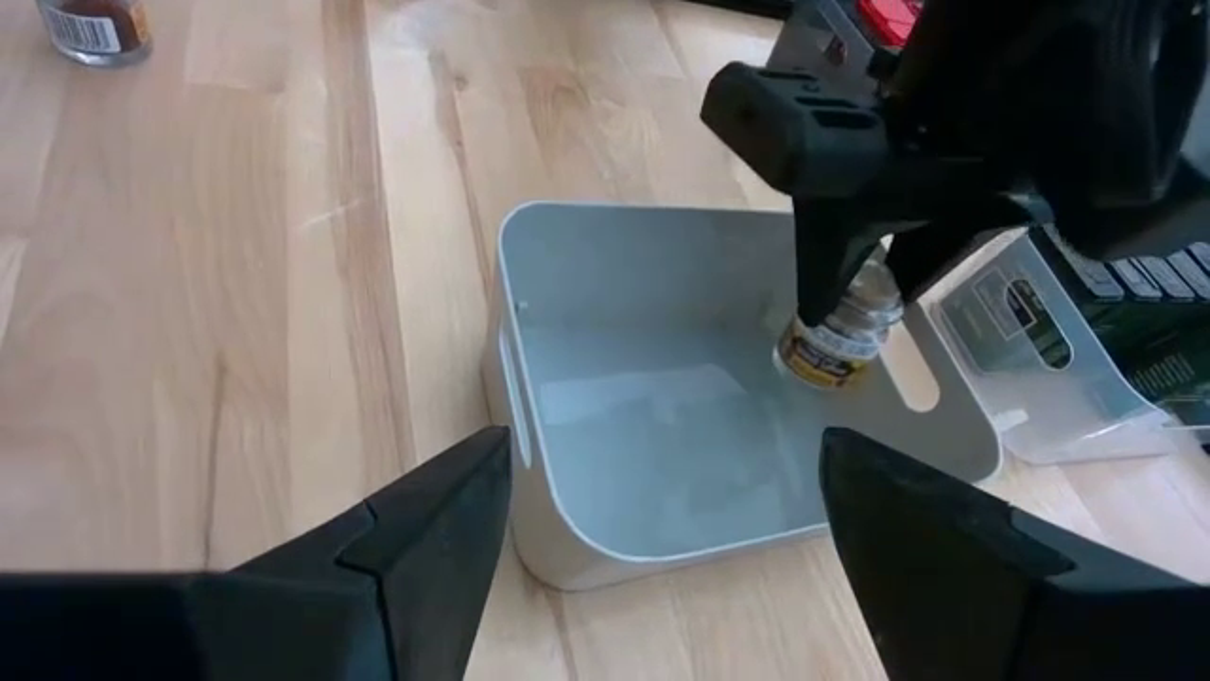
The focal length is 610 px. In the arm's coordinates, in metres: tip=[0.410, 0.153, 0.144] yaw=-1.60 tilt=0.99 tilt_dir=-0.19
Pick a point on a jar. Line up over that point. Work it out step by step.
Jar: pixel (110, 46)
Going straight down, the gripper lands at: (538, 615)
Error right in the picture ≈ -0.234 m
Error up in the picture ≈ 0.239 m
Picture right, in the arm's axes = (cos(yaw), sin(yaw)) = (cos(-1.60), sin(-1.60)) = (-0.029, -1.000)
Picture up, in the arm's axes = (-sin(yaw), cos(yaw)) = (1.000, -0.029)
Move = error right * picture right + error up * picture up = -0.234 * (-0.029, -1.000) + 0.239 * (1.000, -0.029) = (0.246, 0.227) m
Target = tip + move = (0.410, 0.153) + (0.246, 0.227) = (0.656, 0.380) m
Distance to move = sqrt(0.246^2 + 0.227^2) = 0.335 m
Lined up before the move (within 0.02 m)? 0.335 >= 0.02, so no
